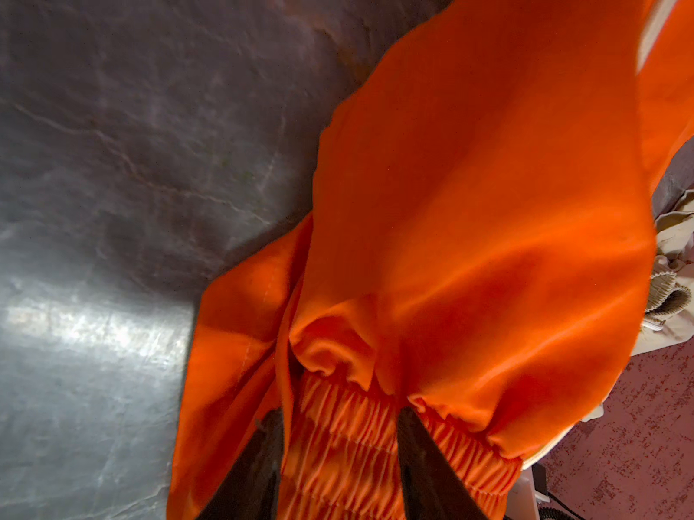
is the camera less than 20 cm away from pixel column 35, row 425 yes
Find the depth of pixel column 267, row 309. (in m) Roughly 0.100 m from the viewpoint.
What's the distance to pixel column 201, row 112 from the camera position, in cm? I'd say 7.5 cm.
